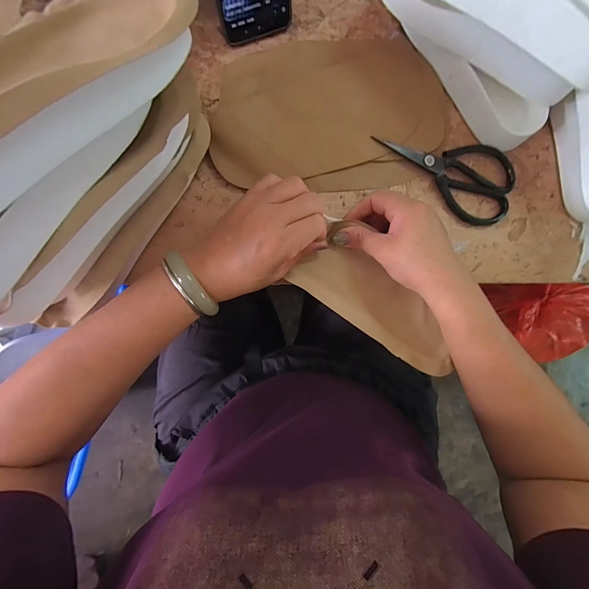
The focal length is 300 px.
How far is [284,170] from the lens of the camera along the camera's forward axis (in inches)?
12.83

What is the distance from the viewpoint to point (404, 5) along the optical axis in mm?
309

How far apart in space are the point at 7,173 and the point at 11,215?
0.99 inches

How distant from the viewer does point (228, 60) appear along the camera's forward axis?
332 millimetres

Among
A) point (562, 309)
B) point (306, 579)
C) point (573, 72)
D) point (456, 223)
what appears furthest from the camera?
point (562, 309)

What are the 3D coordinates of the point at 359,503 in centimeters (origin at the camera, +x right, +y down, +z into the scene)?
(3.9, 12.4, 18.0)

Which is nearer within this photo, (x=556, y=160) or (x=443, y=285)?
(x=443, y=285)

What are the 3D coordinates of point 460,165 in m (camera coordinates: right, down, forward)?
(0.192, -0.149, 0.349)

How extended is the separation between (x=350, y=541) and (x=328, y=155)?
334mm

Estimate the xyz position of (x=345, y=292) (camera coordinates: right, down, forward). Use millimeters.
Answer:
(52, -2, 305)

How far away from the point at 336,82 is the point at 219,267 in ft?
0.824

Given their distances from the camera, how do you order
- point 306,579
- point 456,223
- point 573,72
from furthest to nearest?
point 456,223 → point 573,72 → point 306,579

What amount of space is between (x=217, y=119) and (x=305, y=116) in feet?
0.304

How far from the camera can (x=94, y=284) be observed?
276mm

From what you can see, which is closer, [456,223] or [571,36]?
[571,36]

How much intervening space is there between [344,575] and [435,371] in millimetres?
211

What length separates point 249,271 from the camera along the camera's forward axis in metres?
0.248

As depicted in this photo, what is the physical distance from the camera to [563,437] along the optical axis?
0.267m

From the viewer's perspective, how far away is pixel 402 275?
0.903ft

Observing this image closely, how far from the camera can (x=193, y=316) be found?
0.264m

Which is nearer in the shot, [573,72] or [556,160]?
[573,72]

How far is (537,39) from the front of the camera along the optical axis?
259mm

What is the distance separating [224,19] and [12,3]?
0.176m
